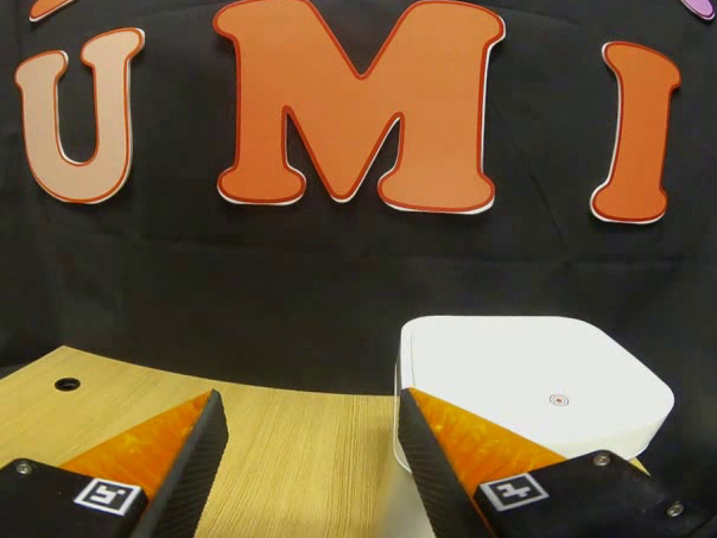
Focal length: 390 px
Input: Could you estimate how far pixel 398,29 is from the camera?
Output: It's about 14.2 in away.
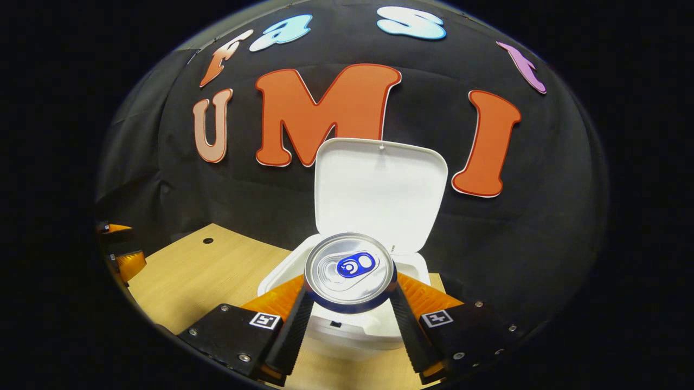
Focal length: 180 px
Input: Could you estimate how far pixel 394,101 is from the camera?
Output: It's about 11.7 in away.
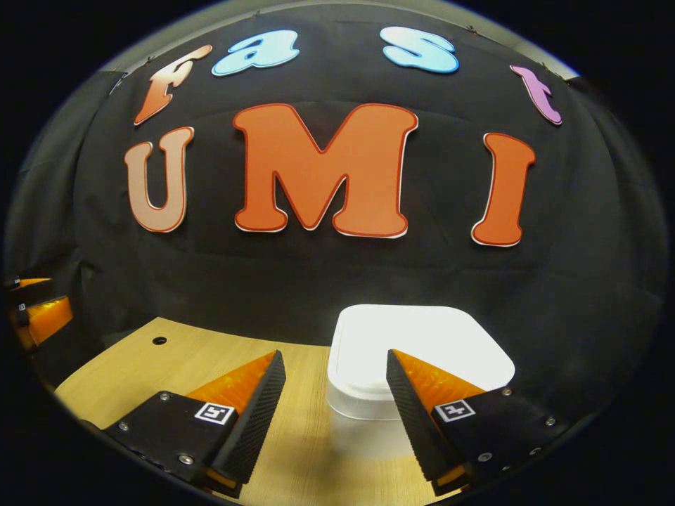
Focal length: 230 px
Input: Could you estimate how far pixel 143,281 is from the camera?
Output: It's about 22.1 in away.
